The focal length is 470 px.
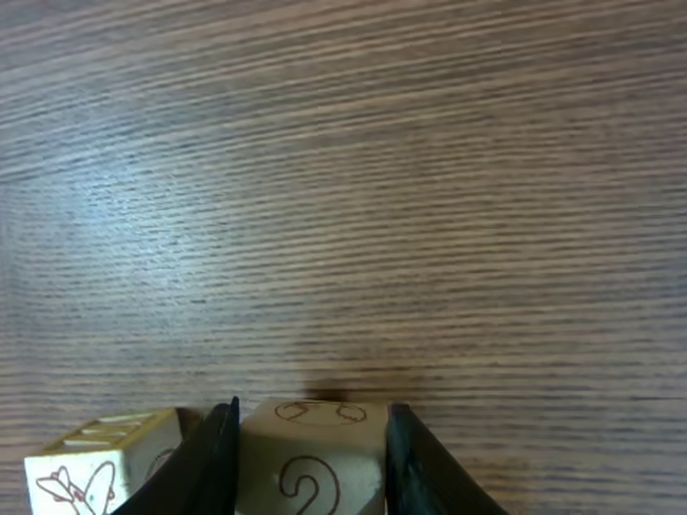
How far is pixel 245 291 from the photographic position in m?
0.133

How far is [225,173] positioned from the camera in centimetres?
13.3

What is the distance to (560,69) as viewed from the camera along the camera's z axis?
12.1cm

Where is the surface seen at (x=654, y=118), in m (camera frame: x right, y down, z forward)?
(0.077, -0.034, 0.119)

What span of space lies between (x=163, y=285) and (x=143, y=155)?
0.130 feet

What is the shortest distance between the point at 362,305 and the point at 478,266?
32 millimetres

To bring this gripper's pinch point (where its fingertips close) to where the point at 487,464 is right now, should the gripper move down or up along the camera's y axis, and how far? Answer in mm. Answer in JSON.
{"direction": "down", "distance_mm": 21}

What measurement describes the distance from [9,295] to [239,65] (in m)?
0.105

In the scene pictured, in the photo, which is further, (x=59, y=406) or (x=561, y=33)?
(x=59, y=406)

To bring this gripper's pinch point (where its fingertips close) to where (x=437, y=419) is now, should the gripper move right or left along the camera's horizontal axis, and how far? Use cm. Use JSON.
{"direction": "right", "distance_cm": 3.2}

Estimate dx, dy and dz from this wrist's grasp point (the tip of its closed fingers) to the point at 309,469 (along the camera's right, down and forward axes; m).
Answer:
(0.000, 0.004, -0.010)

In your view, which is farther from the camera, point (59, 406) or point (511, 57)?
point (59, 406)

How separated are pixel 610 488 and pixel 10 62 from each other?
0.214 metres

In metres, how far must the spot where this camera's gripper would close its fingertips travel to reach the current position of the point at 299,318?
0.041

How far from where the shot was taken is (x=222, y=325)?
5.30 inches

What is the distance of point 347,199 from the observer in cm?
12.9

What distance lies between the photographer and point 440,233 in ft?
0.413

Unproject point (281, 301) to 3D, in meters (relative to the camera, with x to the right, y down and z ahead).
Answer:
(-0.018, 0.012, 0.132)

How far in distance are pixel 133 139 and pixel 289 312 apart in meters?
0.070

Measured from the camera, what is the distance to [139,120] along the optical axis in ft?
0.445

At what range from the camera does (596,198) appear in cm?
12.1

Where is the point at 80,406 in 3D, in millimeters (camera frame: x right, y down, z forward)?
(-84, 48, 142)

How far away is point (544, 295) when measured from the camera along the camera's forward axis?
123 millimetres

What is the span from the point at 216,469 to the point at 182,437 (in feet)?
0.249
